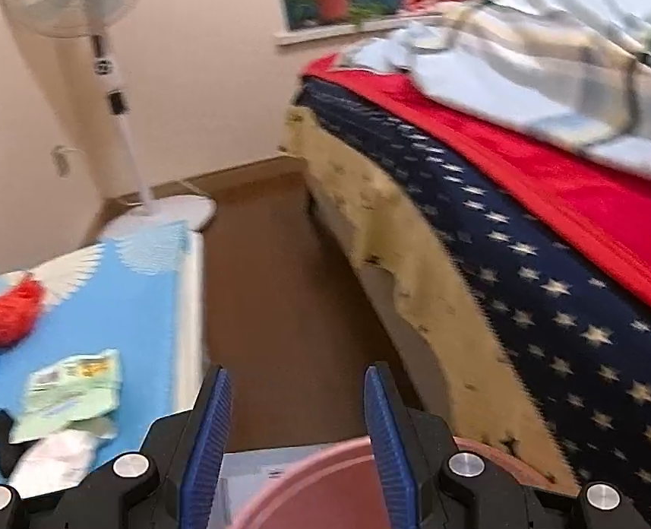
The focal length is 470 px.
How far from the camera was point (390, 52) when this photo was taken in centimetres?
74.1

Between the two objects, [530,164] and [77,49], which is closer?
[530,164]

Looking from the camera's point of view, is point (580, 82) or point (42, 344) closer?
point (580, 82)

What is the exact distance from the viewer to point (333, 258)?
117.9 cm

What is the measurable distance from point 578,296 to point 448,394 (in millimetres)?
251

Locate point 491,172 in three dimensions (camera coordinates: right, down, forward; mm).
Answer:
(127, -70, 336)

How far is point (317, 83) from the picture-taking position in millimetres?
894

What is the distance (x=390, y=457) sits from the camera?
0.088 metres

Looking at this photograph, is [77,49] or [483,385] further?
[77,49]

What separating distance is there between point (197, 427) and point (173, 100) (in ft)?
5.112

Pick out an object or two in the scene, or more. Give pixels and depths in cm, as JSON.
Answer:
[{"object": "bed", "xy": [600, 315], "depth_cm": 21.0}, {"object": "table", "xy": [143, 315], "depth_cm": 45.1}]

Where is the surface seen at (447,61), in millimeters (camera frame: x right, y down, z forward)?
(151, -246, 518)

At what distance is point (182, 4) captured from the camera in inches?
51.13

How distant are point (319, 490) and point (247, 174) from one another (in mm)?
1422

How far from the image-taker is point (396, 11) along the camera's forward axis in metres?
1.857

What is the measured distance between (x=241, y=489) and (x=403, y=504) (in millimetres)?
555

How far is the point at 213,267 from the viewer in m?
1.227

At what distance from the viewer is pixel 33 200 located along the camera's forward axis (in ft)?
3.297
